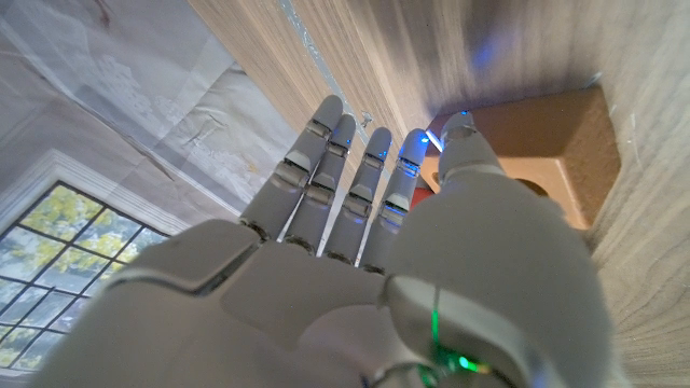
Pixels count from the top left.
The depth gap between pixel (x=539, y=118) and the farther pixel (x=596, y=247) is 2.7 inches.
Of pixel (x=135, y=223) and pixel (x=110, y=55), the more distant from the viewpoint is pixel (x=135, y=223).
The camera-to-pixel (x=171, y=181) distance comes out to 16.1 inches.
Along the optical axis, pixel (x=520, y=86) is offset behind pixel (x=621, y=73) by 1.2 inches.
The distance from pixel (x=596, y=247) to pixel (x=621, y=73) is 5.7 inches.
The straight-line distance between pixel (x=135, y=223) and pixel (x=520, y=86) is 20.6 inches.
